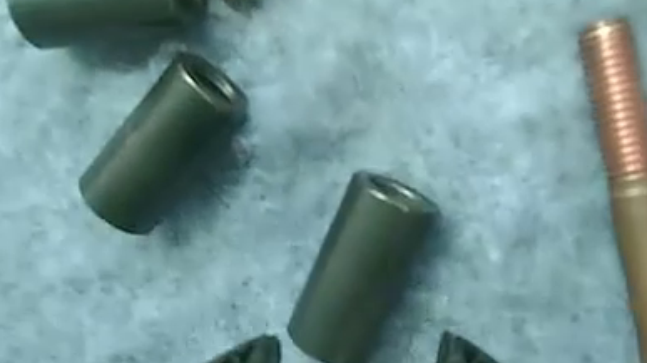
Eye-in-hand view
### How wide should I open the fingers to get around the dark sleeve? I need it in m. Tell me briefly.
0.017 metres wide.

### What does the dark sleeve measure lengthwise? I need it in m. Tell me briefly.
0.037 metres, roughly.

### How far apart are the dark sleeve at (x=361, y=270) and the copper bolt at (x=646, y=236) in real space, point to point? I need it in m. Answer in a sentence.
It's about 0.049 metres.

